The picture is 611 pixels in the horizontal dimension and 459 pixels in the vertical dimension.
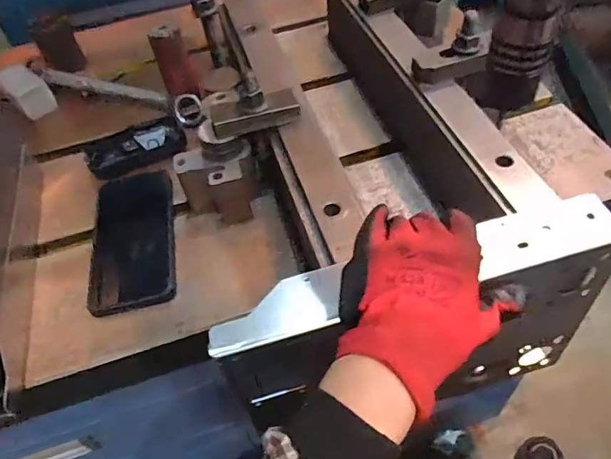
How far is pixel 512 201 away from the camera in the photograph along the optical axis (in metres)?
0.370

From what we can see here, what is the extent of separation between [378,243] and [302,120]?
6.92 inches

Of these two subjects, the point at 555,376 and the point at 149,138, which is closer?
the point at 149,138

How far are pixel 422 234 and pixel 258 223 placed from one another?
210mm

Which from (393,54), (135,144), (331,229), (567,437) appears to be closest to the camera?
(331,229)

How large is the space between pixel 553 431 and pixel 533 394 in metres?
0.092

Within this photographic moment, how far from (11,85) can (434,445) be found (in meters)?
0.970

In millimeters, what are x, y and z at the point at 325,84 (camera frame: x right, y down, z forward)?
(27, -190, 640)

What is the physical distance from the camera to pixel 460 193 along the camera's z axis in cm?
47.5

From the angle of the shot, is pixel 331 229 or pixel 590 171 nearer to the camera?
pixel 331 229

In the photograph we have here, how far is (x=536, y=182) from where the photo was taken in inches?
15.05

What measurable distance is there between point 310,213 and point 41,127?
45.2 cm

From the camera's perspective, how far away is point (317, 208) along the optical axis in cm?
38.6

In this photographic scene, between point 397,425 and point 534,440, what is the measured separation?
3.259 feet

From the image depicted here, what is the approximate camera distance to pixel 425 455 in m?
1.008

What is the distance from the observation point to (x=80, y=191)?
0.565 m

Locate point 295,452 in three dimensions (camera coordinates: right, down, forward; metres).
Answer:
(-0.005, 0.113, 0.239)

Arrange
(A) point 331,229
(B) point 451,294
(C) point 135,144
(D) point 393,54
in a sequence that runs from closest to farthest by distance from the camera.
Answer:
(B) point 451,294 < (A) point 331,229 < (D) point 393,54 < (C) point 135,144

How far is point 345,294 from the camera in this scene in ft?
1.046

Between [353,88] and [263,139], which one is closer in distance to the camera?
[263,139]

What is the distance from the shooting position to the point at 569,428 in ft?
3.655

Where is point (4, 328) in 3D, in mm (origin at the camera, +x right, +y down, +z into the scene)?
(-257, 85, 414)

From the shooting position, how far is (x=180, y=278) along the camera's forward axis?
0.455 meters
